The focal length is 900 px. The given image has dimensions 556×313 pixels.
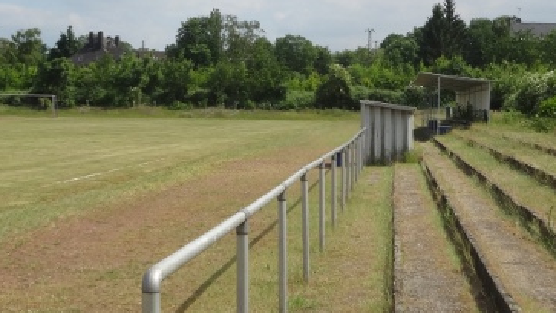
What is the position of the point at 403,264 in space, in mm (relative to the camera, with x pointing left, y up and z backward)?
(-1239, -1063, -8812)

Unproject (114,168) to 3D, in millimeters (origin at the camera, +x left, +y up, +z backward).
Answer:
(4090, -292, -22980)

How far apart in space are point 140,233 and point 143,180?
7632mm

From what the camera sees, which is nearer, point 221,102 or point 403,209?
point 403,209

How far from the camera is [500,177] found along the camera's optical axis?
1588 cm

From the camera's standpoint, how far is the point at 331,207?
41.8 feet

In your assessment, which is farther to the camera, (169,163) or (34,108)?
(34,108)

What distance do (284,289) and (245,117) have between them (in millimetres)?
63584

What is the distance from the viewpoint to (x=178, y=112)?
72.1 meters

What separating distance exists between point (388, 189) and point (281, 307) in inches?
423

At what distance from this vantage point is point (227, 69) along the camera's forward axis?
74.7m

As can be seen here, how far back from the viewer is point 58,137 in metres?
38.5

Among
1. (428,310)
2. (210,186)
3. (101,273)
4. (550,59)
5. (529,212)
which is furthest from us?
(550,59)

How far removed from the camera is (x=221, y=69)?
74518mm

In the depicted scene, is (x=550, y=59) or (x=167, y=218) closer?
(x=167, y=218)

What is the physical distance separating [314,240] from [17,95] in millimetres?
67626

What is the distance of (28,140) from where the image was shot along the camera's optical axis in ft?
116

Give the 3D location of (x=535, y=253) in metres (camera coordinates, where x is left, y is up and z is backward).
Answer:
(-2.60, -0.98, -8.98)

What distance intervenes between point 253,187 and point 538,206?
681 cm

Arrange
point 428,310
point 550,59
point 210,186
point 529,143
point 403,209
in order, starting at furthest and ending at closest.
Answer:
point 550,59 → point 529,143 → point 210,186 → point 403,209 → point 428,310

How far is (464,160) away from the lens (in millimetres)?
20903

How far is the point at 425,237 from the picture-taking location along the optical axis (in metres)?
10.7

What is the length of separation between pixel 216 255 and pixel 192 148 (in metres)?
22.9
